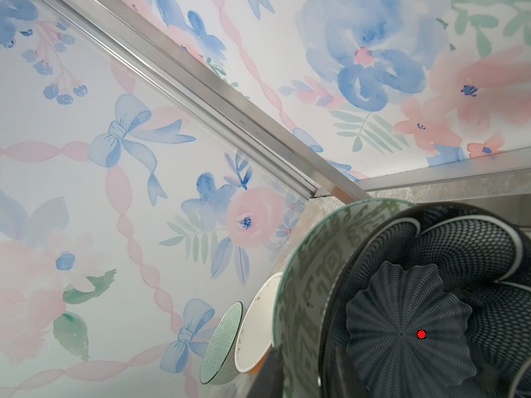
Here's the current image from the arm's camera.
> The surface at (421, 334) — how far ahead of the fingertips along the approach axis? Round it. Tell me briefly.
Looks like 4 cm.
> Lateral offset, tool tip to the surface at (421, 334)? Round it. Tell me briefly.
About 6 cm to the right.
